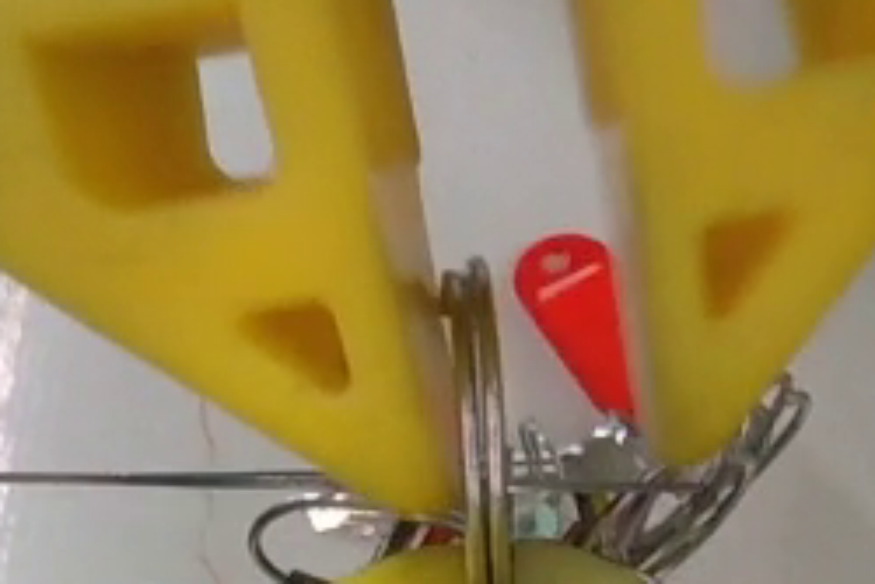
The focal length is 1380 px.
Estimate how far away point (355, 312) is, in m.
0.071
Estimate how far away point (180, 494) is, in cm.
27.4
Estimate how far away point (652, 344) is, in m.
0.073
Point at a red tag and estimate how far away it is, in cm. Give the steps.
Position in the image: (568, 288)
Endpoints: (558, 235), (581, 391)
Apparent span = sqrt((581 - 558)^2 + (391 - 235)^2) = 158 px
Physical span: about 3.2 cm
Depth = focal length * physical span / apparent span = 1380 * 3.2 / 158 = 27.9 cm
